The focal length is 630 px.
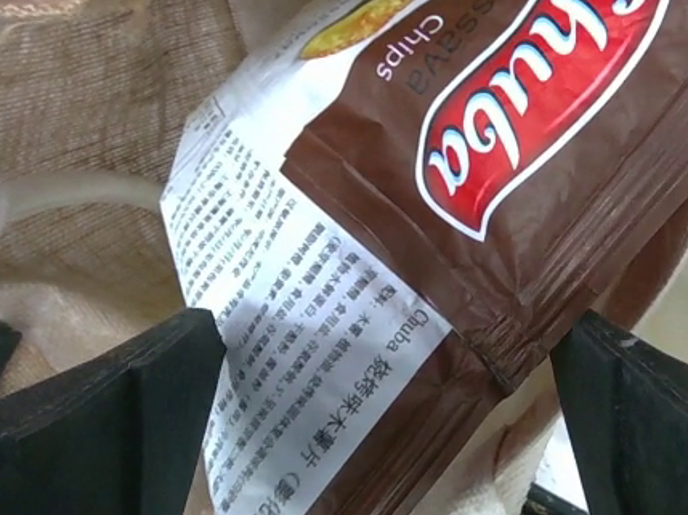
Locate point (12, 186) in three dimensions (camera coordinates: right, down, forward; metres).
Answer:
(-0.122, -0.026, 0.244)

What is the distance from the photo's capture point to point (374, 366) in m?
0.128

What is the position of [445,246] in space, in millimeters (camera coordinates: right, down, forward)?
(20, -2, 124)

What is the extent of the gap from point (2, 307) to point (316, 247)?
17.6 cm

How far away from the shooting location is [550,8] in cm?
11.8

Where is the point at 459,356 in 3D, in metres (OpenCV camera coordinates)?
(0.022, 0.019, 0.120)

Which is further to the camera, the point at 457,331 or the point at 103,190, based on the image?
the point at 103,190

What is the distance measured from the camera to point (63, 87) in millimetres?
249

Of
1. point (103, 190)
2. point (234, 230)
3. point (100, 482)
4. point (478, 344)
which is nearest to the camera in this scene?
point (100, 482)

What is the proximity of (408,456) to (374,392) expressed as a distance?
14mm

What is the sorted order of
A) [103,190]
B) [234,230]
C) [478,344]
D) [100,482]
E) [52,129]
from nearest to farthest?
[100,482]
[478,344]
[234,230]
[52,129]
[103,190]

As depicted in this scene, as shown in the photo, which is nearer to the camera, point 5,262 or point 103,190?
point 5,262

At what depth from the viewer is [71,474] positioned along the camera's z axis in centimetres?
9.0

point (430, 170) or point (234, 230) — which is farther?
point (234, 230)

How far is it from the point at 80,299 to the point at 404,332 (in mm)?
196

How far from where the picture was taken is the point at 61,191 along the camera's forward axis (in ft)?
0.873

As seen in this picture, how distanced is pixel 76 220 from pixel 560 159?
0.231m

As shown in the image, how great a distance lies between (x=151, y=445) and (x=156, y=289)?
0.676 feet

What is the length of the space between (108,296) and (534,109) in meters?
0.227

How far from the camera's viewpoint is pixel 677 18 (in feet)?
0.343

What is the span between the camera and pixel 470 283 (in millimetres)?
121

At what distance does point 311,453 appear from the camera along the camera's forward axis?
0.442 feet

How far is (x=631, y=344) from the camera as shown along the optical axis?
10.7 cm
